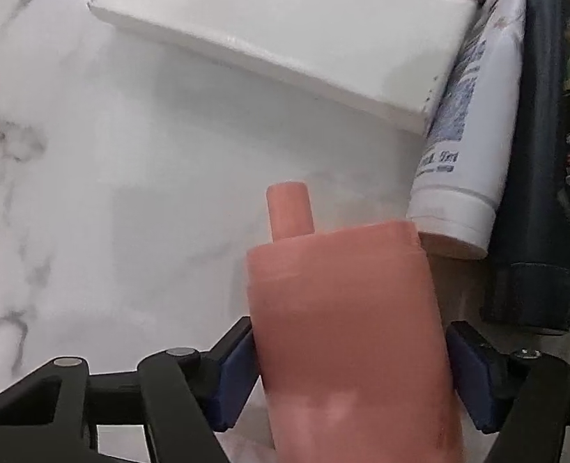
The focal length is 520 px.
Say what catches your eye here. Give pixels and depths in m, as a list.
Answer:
- white flat box (281, 22): 0.187 m
- pink bottle (350, 342): 0.124 m
- white tube (472, 120): 0.155 m

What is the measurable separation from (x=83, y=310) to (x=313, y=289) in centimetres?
11.9

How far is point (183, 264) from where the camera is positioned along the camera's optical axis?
0.661 ft

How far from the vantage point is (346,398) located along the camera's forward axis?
12.2 centimetres

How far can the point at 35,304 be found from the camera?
0.674 feet

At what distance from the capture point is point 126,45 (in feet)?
0.75

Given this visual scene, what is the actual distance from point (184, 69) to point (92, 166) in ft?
0.19

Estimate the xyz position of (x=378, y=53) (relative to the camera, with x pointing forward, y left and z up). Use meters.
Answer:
(0.179, -0.033, 0.065)

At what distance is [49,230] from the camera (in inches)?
8.35

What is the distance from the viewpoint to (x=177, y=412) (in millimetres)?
84

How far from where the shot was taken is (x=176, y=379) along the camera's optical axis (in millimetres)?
96

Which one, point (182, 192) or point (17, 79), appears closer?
point (182, 192)

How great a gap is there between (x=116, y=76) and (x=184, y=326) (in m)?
0.12

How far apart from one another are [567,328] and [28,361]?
0.21 metres

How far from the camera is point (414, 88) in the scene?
17.4cm

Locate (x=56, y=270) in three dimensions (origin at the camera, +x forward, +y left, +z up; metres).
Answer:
(0.207, 0.098, -0.017)

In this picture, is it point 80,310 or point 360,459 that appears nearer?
point 360,459

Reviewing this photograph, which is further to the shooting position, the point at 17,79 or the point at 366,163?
the point at 17,79
